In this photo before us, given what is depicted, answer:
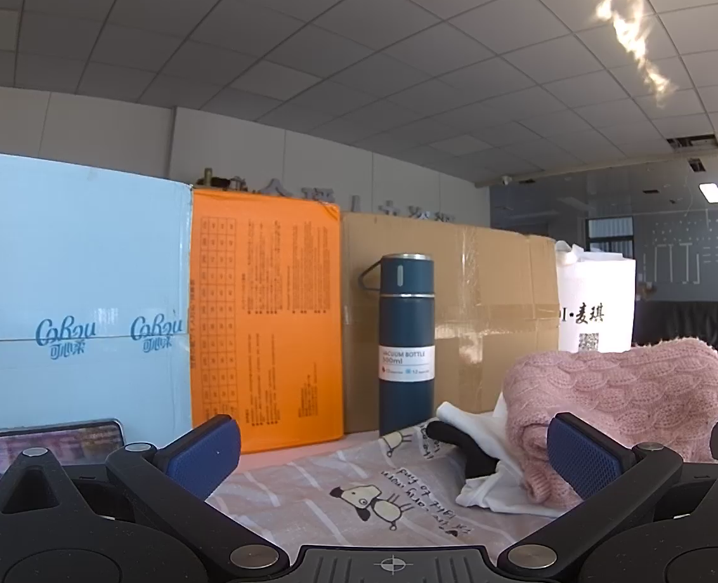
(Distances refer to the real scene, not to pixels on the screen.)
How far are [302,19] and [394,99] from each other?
141.4 cm

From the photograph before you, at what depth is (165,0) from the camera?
2.251m

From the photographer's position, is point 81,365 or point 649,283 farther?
point 649,283

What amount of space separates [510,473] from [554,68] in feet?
11.431

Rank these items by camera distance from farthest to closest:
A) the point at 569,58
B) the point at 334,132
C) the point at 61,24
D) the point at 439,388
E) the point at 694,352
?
1. the point at 334,132
2. the point at 569,58
3. the point at 61,24
4. the point at 439,388
5. the point at 694,352

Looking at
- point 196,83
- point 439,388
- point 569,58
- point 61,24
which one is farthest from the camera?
point 196,83

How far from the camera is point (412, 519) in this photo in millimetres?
294

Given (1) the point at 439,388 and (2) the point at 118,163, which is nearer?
(1) the point at 439,388

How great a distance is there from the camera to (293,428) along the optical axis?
0.514 m

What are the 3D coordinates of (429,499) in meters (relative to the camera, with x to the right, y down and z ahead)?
(0.051, 0.155, 0.328)

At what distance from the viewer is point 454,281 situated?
64.5 centimetres

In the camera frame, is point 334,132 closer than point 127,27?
No

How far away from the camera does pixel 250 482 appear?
372 millimetres

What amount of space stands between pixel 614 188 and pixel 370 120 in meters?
3.245

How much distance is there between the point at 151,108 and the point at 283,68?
1.370 meters

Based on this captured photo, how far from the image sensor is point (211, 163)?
4053 mm

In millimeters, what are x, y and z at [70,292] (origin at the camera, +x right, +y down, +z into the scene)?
(-225, -1, 319)

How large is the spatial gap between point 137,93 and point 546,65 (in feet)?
10.741

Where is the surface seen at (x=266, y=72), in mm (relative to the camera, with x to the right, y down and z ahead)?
(-733, -1678, 3320)

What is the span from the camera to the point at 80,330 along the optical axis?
0.325m

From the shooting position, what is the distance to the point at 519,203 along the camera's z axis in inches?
240.21

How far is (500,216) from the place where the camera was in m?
6.213

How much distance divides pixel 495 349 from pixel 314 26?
2.733 meters
